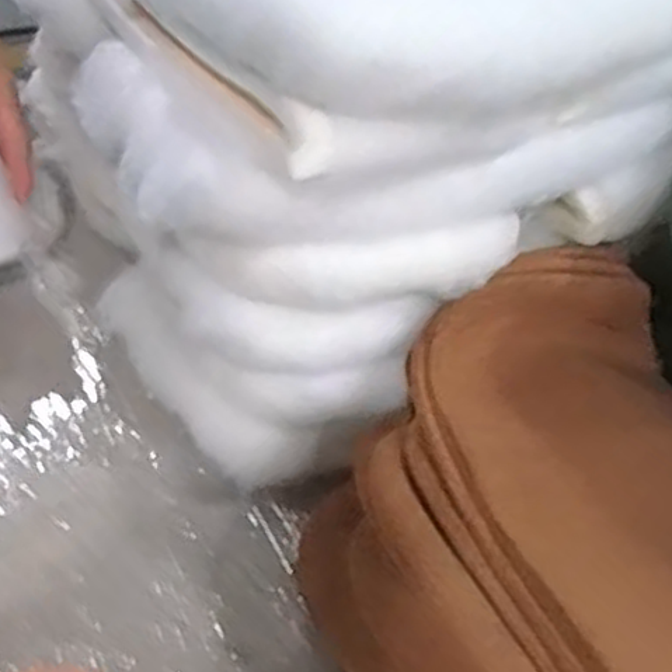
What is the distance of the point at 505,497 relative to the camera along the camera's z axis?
24.66 inches

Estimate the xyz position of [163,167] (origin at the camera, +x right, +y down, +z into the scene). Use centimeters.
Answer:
(-10.1, -9.9, 54.8)

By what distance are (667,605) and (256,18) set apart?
1.391 feet

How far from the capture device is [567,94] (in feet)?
1.870

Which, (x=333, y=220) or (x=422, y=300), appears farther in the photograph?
(x=422, y=300)

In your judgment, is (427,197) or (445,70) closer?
(445,70)

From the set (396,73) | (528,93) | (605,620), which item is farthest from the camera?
(605,620)

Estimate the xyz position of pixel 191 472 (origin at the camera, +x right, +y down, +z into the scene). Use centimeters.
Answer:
(-10.6, 10.0, 68.6)

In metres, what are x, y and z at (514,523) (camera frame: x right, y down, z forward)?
(0.113, 0.120, 0.616)

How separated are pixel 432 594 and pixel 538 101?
11.37 inches

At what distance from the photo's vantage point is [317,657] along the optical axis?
2.052 ft

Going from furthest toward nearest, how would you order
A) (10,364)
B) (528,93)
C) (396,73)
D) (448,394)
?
(10,364)
(448,394)
(528,93)
(396,73)

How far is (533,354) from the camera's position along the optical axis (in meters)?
0.701

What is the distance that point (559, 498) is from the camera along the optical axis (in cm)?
63.5

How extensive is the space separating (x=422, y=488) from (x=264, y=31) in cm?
28.9

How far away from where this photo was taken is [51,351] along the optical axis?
2.685ft

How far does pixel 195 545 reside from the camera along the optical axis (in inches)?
25.89

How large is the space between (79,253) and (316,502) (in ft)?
1.137

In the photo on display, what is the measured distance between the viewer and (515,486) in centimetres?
63.3

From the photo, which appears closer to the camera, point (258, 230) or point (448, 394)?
point (258, 230)

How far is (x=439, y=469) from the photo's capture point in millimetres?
608

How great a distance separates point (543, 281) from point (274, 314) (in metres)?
0.185

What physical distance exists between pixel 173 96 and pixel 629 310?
37.3 cm
